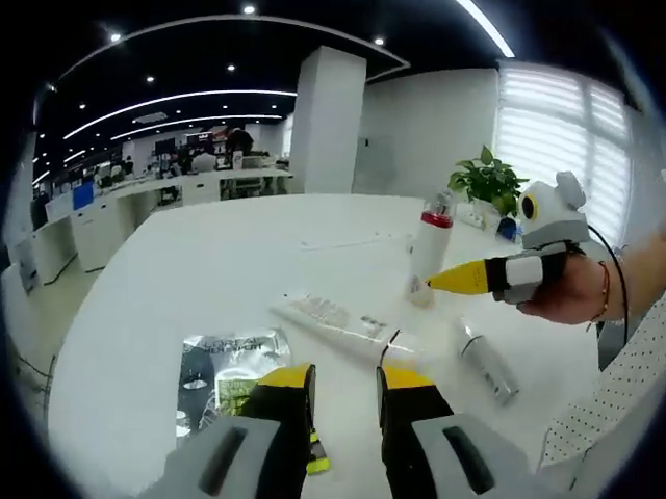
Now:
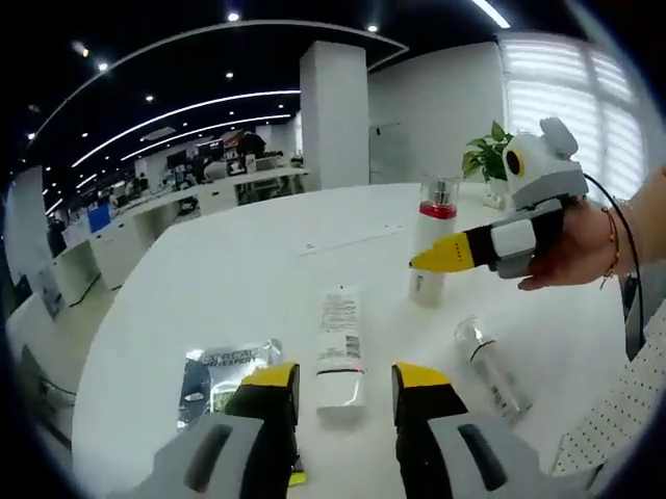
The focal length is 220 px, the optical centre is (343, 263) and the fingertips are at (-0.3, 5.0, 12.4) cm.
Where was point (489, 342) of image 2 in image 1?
[479, 336]
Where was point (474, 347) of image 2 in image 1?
[465, 341]
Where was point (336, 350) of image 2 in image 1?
[338, 342]
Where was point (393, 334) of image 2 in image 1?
[391, 329]
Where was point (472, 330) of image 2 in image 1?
[463, 327]
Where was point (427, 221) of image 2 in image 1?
[427, 236]
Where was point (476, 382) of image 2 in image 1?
[468, 369]
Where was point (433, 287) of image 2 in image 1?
[429, 291]
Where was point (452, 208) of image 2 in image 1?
[449, 226]
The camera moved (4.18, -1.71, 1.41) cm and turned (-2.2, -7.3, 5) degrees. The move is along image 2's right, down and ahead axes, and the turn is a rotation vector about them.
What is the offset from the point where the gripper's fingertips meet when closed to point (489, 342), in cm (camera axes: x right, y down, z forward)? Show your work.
Match in image 1: (479, 336)
Lens distortion: large, but it has little effect on this depth
With the camera's turn undone = (479, 336) rotated by (2.2, 7.3, -5) degrees = (526, 319)
Shift in x = 526 - 489 = 37 px
Pixels from centre = 526 - 343 = 183 px
Depth = (focal length * move right - pixels from centre * move ahead) / shift = (220 * 4.18 - 183 * 1.41) / 37 = (919.6 - 258.03) / 37 = 661.57 / 37 = 17.9 cm
Right of the camera ~ 15.1 cm
Down from the camera ~ 8.1 cm
From the fingertips = (right, down, depth) - fingertips = (15.1, 8.1, 17.9) - (-0.3, 5.0, 12.4) = (15.4, 3.1, 5.5) cm
Would closing now pinch that exact spot? no
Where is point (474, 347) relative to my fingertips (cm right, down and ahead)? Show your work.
Match in image 1: (465, 341)
Lens distortion: too large to triangulate
Depth by eye ~ 18.1 cm
Right of the camera ~ 13.1 cm
Down from the camera ~ 8.4 cm
From the fingertips = (right, down, depth) - fingertips = (13.1, 8.4, 18.1) - (-0.3, 5.0, 12.4) = (13.4, 3.4, 5.7) cm
Would closing now pinch that exact spot? no
